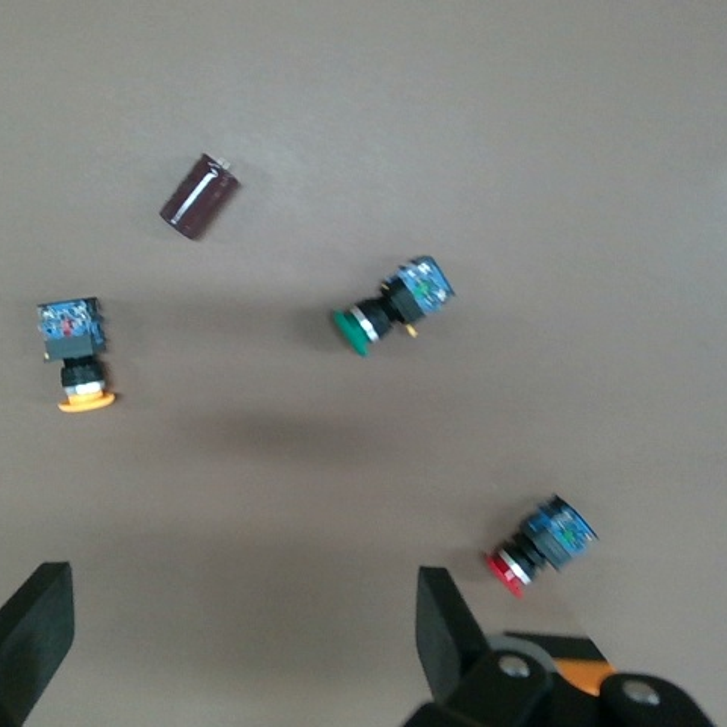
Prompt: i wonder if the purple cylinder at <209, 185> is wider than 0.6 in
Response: yep

